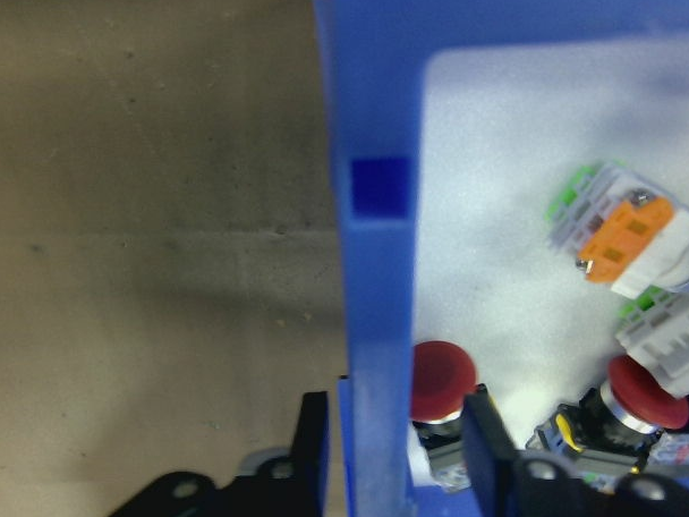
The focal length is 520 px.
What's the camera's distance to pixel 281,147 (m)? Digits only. 0.218
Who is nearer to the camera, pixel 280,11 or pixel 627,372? pixel 280,11
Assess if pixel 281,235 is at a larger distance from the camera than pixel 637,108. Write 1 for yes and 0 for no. 1
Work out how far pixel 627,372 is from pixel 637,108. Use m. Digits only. 0.125
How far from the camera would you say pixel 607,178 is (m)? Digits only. 0.203
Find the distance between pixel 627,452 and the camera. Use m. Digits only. 0.254
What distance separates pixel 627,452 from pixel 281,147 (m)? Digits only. 0.218
